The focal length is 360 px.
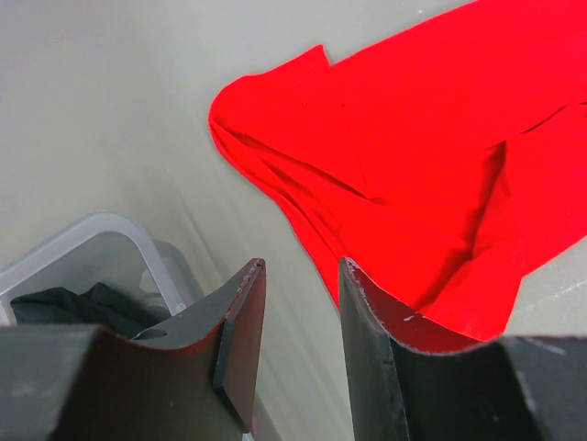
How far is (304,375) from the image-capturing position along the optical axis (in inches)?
12.20

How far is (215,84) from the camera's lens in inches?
12.89

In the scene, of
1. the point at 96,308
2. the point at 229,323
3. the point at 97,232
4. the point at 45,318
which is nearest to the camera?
the point at 229,323

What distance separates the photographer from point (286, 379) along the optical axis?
1.028 feet

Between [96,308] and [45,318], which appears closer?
[45,318]

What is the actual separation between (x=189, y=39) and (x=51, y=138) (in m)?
0.177

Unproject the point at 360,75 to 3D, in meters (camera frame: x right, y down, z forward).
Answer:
(0.052, -0.120, 0.294)

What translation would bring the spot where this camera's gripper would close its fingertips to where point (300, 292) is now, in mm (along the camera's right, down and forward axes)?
(1, 43, 162)

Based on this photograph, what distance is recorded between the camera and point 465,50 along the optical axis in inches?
10.91

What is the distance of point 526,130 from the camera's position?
0.868ft

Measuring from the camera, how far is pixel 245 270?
0.128 meters

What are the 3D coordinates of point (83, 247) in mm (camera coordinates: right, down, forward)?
(-161, 20, 266)

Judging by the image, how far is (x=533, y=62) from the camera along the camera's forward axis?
266mm

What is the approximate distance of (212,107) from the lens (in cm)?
31.2

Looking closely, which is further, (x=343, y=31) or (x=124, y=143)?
(x=124, y=143)

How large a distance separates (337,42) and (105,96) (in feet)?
0.757

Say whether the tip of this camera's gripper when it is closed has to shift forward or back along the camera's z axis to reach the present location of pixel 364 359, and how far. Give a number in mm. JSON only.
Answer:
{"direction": "back", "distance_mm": 65}

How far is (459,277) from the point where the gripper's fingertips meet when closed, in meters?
0.162

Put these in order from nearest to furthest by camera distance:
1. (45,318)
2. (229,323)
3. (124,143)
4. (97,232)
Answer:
(229,323)
(97,232)
(45,318)
(124,143)

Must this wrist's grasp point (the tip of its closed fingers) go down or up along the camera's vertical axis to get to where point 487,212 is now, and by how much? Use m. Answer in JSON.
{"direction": "up", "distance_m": 0.025}

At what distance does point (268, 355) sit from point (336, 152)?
0.186m

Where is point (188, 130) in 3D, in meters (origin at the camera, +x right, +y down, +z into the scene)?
(-0.102, -0.085, 0.333)

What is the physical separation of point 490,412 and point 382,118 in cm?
28.0

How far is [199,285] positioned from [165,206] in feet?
0.266

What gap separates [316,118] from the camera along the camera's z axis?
0.985 ft

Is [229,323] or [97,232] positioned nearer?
[229,323]

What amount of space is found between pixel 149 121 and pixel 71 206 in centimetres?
12.0
